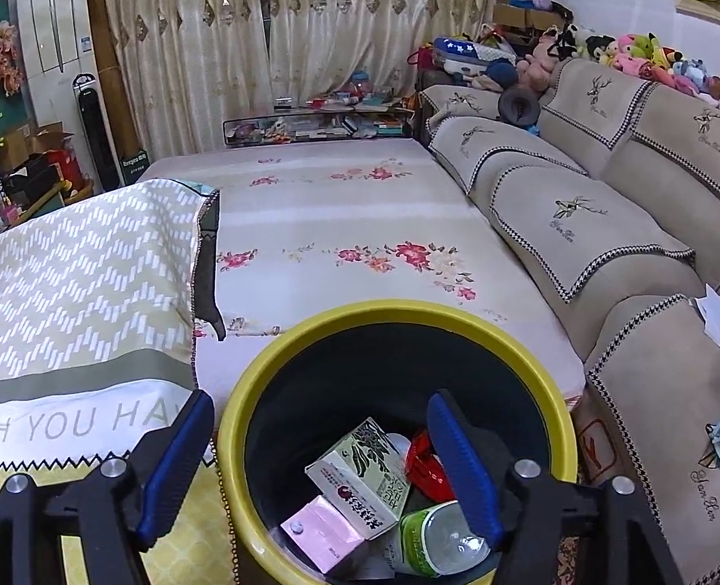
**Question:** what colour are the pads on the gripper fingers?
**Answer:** the gripper pads are blue.

**Question:** Which is nearer to the camera, would you say: the surface at column 515, row 404 or the surface at column 342, row 396?
**Answer:** the surface at column 515, row 404

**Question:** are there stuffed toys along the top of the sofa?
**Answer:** yes, a whole row of them

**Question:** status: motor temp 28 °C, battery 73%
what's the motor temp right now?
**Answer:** 28 °C

**Question:** depth from camera for the surface at column 587, row 426
**Answer:** 0.756 meters

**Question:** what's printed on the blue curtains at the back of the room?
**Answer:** the curtains are actually cream, not blue, and they have a small leafy-looking pattern.

